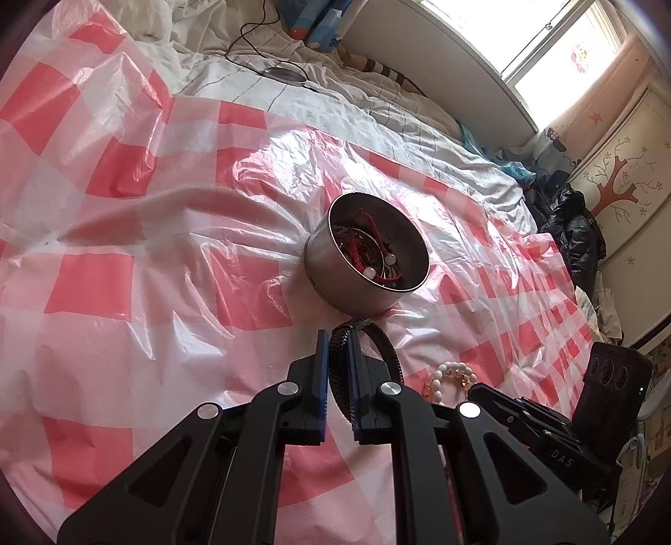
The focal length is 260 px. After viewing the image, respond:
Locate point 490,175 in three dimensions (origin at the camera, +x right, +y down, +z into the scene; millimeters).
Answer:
(588, -366, 789)

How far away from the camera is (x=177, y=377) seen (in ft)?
0.351

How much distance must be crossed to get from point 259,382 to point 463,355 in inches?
8.04

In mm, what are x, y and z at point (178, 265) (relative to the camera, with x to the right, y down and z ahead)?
(-99, -5, 144)

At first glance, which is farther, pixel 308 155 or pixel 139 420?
pixel 308 155

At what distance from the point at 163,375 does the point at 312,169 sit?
23.9 cm

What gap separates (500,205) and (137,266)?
1.007 m

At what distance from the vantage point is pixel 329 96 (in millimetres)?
493

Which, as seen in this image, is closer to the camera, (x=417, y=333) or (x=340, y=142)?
(x=417, y=333)

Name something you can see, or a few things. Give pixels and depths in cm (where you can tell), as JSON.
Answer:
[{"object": "sheet", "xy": [126, 294], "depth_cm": 11.5}, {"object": "round metal tin", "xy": [369, 268]}, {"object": "white striped duvet", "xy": [357, 97], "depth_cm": 59.4}]

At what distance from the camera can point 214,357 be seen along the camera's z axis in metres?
0.127

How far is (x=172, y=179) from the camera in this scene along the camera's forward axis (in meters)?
0.161

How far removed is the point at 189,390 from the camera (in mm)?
106

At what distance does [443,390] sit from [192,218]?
0.248m

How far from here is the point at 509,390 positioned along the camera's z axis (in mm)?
223

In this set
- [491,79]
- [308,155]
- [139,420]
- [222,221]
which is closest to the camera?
[139,420]

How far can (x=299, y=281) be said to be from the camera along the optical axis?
0.195 meters

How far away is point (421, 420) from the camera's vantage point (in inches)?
2.50
